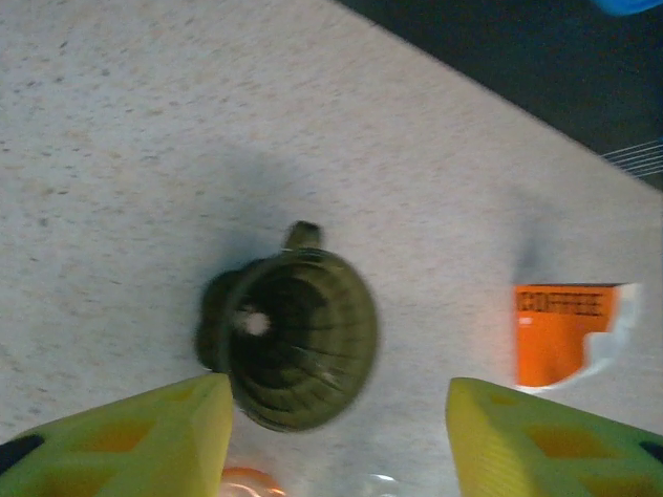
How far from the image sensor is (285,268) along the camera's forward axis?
25.0cm

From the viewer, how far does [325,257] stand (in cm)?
25.0

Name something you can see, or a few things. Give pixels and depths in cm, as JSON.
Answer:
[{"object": "speckled table", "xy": [123, 122], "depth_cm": 26.9}]

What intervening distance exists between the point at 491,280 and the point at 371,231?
17.2cm

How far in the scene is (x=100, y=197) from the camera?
25.9 centimetres

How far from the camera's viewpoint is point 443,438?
0.399 m

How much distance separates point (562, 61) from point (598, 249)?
296 mm

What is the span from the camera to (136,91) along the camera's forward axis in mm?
276

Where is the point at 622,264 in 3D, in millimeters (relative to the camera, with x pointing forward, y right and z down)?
(620, 448, 25)

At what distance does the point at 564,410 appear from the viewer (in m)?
0.072

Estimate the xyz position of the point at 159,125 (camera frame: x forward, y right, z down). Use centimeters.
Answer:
(28.2, -11.9, -8.5)

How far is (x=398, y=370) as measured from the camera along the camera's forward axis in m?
0.376

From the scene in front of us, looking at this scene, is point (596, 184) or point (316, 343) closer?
point (316, 343)

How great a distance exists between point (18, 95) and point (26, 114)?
1.1cm

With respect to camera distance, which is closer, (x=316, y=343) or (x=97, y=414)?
(x=97, y=414)

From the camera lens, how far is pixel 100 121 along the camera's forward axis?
0.861 ft

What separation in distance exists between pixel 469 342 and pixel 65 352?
1.176ft

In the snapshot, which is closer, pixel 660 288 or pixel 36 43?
pixel 36 43
